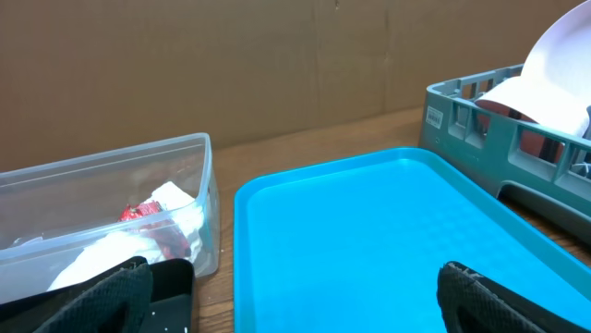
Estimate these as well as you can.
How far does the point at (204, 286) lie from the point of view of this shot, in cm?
31.3 cm
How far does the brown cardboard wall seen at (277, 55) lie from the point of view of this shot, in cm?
54.8 cm
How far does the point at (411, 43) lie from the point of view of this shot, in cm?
59.1 cm
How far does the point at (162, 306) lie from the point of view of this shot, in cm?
29.2 cm
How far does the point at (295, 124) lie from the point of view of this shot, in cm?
61.9 cm
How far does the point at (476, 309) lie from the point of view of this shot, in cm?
7.7 cm
